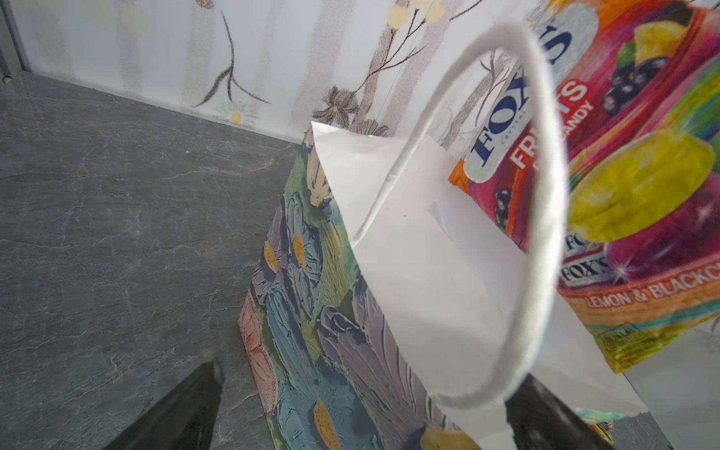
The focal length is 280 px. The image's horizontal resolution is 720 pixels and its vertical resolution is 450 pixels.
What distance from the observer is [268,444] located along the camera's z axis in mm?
287

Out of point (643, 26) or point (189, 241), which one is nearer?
point (643, 26)

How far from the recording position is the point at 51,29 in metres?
0.416

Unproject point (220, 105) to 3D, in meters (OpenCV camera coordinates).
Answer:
(-0.270, -0.219, 0.547)

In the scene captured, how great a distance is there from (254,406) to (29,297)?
0.235 m

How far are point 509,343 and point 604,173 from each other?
9.9cm

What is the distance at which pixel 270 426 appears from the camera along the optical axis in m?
0.287

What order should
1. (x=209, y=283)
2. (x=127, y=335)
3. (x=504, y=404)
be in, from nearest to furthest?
1. (x=504, y=404)
2. (x=127, y=335)
3. (x=209, y=283)

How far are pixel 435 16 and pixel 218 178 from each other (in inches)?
18.60

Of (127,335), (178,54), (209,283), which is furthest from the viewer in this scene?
(178,54)

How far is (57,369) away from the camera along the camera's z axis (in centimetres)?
25.6

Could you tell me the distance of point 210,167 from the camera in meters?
0.459

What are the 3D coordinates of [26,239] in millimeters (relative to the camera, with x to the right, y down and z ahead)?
(-348, 14, 300)

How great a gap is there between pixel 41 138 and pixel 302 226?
45.0 centimetres

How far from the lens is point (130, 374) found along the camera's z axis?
0.899 ft

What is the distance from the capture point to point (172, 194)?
1.319 feet

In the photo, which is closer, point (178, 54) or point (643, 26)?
point (643, 26)

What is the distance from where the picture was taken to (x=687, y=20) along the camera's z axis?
4.19 inches

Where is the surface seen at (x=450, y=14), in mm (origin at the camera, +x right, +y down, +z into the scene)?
(169, -369, 517)

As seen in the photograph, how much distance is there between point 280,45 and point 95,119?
0.303 m

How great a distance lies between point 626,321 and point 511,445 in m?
0.072

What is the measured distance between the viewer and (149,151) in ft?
1.400

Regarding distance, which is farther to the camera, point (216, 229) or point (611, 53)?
point (216, 229)
